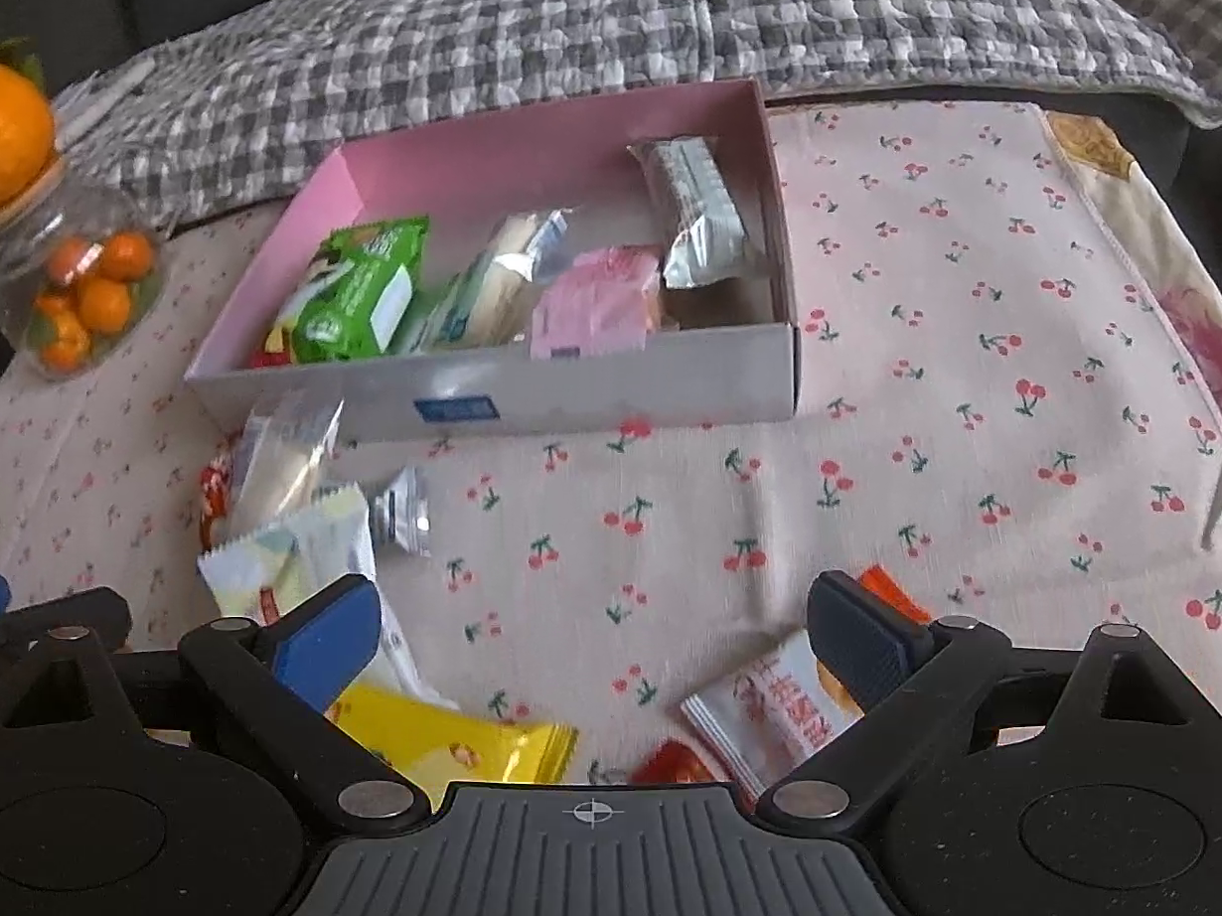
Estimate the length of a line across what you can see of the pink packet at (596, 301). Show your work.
Actual span ≈ 4.2 cm
Endpoints: (537, 304), (659, 299)
Span in the image = √((659 - 537)² + (304 - 299)²) = 122 px
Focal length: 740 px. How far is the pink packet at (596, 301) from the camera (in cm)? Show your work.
Depth = focal length · actual span / span in the image = 740 · 4.2 / 122 = 25.5 cm
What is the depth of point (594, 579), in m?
0.234
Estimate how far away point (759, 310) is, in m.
0.302
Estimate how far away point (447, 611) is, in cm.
23.6
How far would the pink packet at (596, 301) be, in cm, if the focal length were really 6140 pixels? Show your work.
Depth = focal length · actual span / span in the image = 6140 · 4.2 / 122 = 211.4 cm
